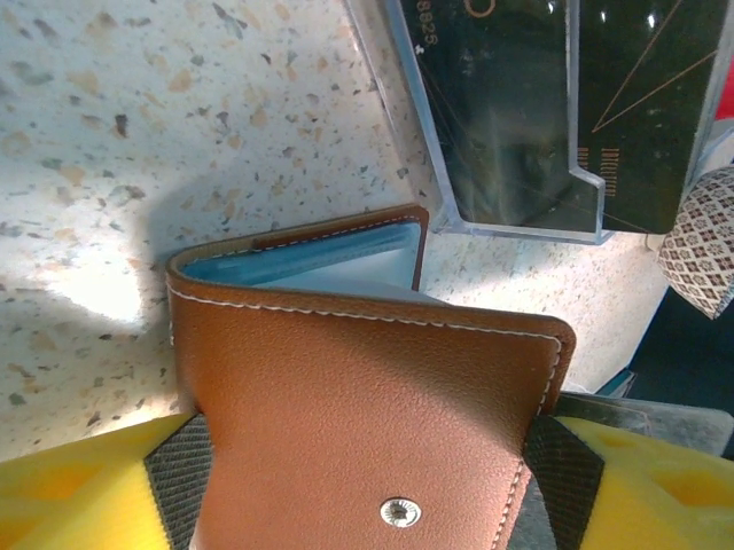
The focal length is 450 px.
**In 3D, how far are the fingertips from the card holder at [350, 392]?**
approx 0.6 in

